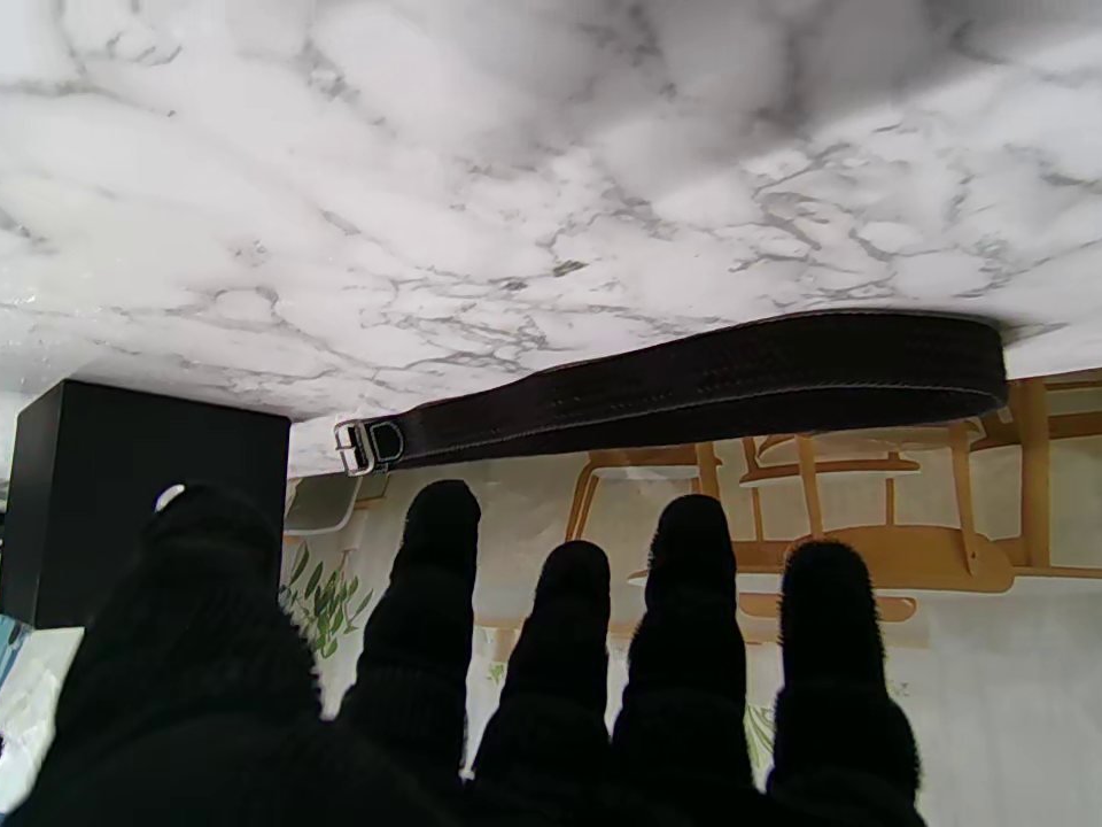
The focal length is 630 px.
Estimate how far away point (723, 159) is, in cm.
16.7
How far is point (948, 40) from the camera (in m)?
0.128
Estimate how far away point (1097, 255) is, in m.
0.219
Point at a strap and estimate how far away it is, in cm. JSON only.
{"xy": [855, 369], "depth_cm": 26.2}
